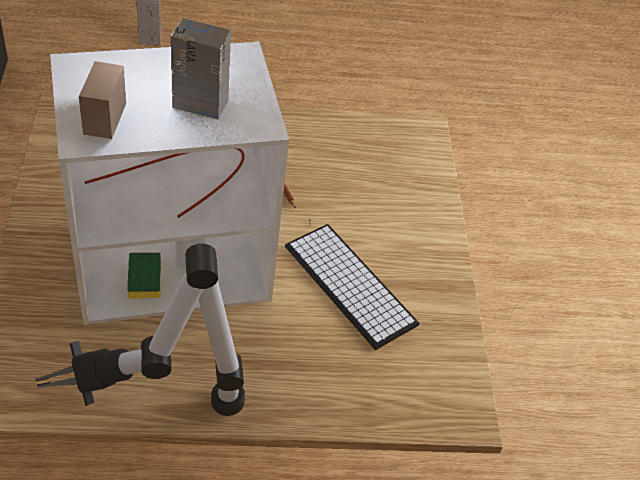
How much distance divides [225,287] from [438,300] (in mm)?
504

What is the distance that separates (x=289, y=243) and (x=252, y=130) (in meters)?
0.529

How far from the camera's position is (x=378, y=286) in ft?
7.149

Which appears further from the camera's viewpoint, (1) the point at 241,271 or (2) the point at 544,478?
(2) the point at 544,478

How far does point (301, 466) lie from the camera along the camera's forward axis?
257.8 cm

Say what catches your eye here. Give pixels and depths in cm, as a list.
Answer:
- keyboard [352, 286]: 217.1 cm
- sponge [144, 275]: 209.5 cm

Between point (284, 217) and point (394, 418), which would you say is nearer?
point (394, 418)

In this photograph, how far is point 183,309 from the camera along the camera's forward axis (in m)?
1.614

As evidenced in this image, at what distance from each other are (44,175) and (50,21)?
1660 mm

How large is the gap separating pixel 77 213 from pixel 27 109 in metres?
1.661

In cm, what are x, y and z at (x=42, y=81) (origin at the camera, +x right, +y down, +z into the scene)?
(-105.6, -60.3, 351.6)

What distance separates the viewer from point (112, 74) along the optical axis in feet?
5.530

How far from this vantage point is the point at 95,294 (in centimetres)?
208.5

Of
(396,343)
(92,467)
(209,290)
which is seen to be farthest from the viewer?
(92,467)

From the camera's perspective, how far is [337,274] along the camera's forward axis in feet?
7.185

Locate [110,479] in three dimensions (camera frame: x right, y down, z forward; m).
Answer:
(-0.566, 0.647, 2.494)

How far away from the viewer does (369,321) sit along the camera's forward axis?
210.9 centimetres

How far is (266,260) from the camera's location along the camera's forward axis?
2.080 meters
